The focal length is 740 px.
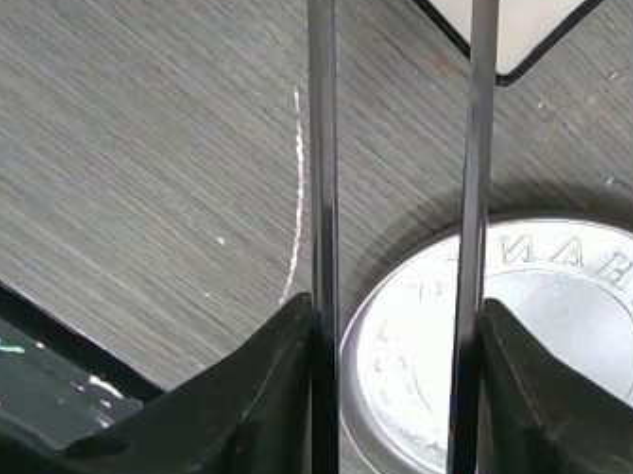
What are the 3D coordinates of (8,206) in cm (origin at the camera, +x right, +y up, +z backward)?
(-10.1, 1.0, -25.8)

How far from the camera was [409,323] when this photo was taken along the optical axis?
0.847ft

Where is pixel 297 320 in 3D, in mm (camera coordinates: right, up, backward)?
(-3, -14, -127)

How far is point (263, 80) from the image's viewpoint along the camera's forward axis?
0.734ft

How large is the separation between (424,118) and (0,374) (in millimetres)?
188

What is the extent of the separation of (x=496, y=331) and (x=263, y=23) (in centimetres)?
13.2

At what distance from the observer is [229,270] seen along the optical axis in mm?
260

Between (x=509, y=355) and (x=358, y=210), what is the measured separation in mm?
141

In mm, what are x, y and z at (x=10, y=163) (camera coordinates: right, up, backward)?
(-97, 24, -249)

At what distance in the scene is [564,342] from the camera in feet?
0.839

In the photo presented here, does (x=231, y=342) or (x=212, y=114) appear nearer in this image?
(x=212, y=114)

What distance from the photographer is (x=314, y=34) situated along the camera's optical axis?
21.1 centimetres

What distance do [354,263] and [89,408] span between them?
0.124 meters

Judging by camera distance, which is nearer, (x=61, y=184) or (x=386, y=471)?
(x=61, y=184)

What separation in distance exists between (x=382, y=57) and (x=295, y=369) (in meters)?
0.133

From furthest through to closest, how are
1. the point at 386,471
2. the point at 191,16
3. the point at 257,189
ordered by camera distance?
the point at 386,471 → the point at 257,189 → the point at 191,16

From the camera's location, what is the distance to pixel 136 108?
23.4 centimetres

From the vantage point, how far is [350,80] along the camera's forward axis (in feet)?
0.722

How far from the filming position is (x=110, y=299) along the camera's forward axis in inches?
10.73

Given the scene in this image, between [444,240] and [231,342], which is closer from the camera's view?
[444,240]

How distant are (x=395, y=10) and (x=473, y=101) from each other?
0.034m

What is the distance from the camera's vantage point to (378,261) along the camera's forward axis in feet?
0.822

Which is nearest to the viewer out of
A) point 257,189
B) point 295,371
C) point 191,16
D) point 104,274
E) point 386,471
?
point 295,371
